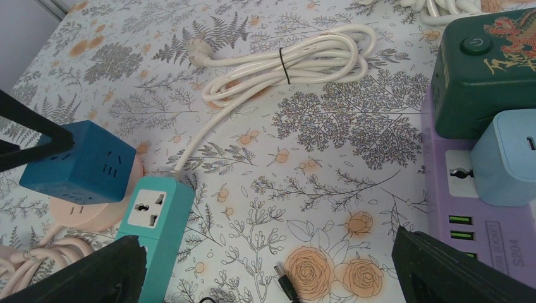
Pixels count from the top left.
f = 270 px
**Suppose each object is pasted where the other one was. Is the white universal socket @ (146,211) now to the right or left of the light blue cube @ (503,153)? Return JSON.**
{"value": "right"}

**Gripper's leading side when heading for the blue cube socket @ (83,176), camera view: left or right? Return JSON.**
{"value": "left"}

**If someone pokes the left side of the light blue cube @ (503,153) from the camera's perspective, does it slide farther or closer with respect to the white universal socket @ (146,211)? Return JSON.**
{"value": "farther"}

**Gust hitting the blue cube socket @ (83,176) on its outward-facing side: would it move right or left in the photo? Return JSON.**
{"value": "right"}

